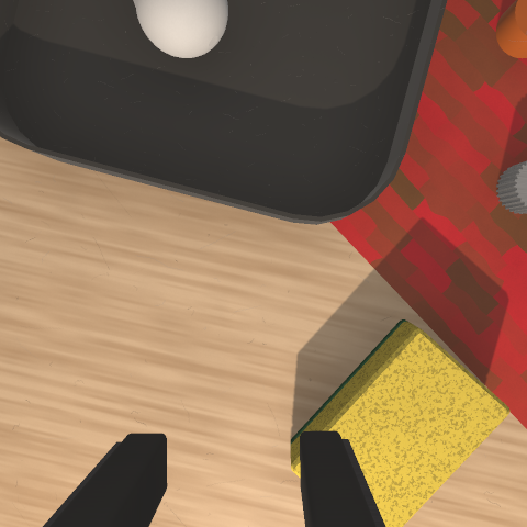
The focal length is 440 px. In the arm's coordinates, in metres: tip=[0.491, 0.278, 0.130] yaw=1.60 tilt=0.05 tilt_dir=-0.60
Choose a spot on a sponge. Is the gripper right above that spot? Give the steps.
Sponge: pixel (407, 419)
Going straight down, the gripper lands at: (265, 330)
Offset right in the picture ≈ 0.078 m
Offset up in the picture ≈ -0.043 m
Picture right, in the arm's axes = (cos(yaw), sin(yaw)) = (cos(1.60), sin(1.60)) = (-0.029, 1.000)
Picture up, in the arm's axes = (-sin(yaw), cos(yaw)) = (-1.000, -0.029)
Move = offset right · picture right + offset up · picture up = 0.078 · (-0.029, 1.000) + (-0.043) · (-1.000, -0.029) = (0.041, 0.079) m
Target = tip + move = (0.491, 0.278) + (0.041, 0.079) = (0.532, 0.357) m
Length of the move = √(0.041² + 0.079²) = 0.089 m
Lined up (within 0.02 m)? 0.089 ≥ 0.02, so no
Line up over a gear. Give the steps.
Gear: pixel (523, 190)
Going straight down, the gripper lands at: (265, 330)
Offset right in the picture ≈ 0.145 m
Offset up in the picture ≈ 0.081 m
Picture right, in the arm's axes = (cos(yaw), sin(yaw)) = (cos(1.60), sin(1.60)) = (-0.029, 1.000)
Picture up, in the arm's axes = (-sin(yaw), cos(yaw)) = (-1.000, -0.029)
Move = offset right · picture right + offset up · picture up = 0.145 · (-0.029, 1.000) + 0.081 · (-1.000, -0.029) = (-0.085, 0.143) m
Target = tip + move = (0.491, 0.278) + (-0.085, 0.143) = (0.406, 0.421) m
Length of the move = √((-0.085)² + 0.143²) = 0.166 m
Already lined up (within 0.02 m)? 0.166 ≥ 0.02, so no
